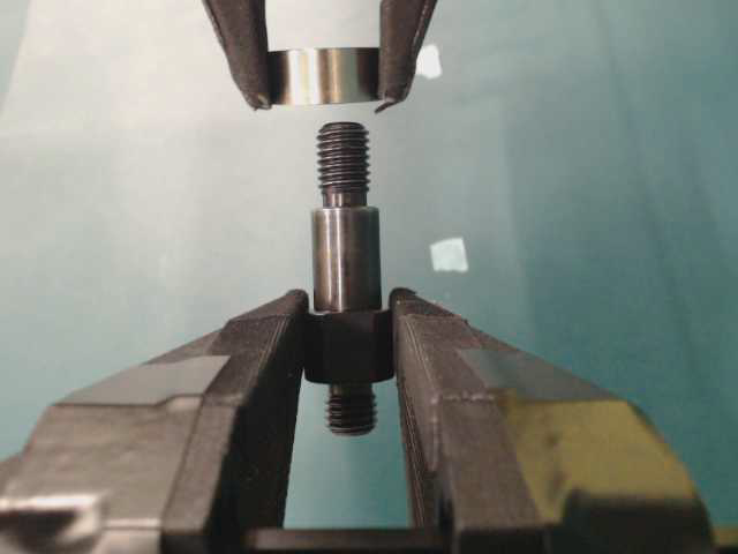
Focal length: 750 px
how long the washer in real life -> 1.9 cm
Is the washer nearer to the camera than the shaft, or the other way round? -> the washer
